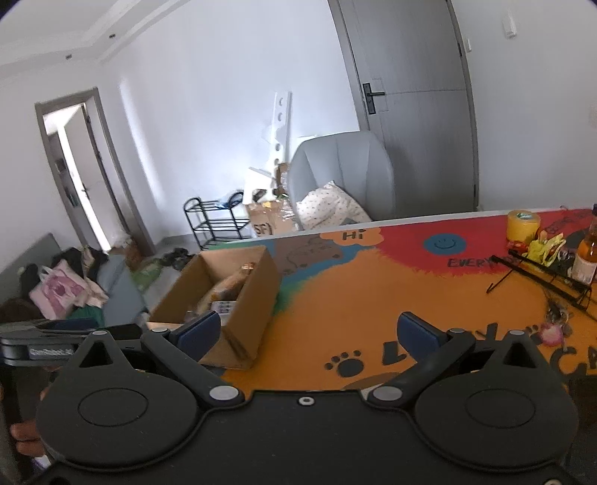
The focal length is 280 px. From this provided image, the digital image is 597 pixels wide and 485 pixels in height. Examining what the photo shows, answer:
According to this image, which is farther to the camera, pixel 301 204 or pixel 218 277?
pixel 301 204

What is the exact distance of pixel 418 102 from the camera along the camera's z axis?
1.654 meters

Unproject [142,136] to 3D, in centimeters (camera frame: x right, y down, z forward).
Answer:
(-167.6, -112.4, 232.6)

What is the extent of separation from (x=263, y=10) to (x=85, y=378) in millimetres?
2359

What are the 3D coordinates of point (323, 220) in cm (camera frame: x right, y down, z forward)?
(6.9, -11.0, 116.0)

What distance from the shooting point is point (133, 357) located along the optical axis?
7.4 cm

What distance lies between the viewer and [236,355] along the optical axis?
1.157ft

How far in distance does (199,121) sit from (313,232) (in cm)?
198.2

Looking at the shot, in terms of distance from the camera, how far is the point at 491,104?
1.213m

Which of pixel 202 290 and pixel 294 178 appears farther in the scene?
pixel 294 178

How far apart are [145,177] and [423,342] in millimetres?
3172

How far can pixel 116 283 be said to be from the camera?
148.2 centimetres

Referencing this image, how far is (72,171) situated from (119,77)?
144.6cm

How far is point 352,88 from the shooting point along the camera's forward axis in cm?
172.9

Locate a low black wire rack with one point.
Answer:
[540,276]

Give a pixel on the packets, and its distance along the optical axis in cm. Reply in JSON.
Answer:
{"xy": [227, 289], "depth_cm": 46.9}

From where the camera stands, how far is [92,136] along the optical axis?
2173 millimetres

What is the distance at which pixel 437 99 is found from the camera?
63.08 inches

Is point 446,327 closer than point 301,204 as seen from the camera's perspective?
Yes
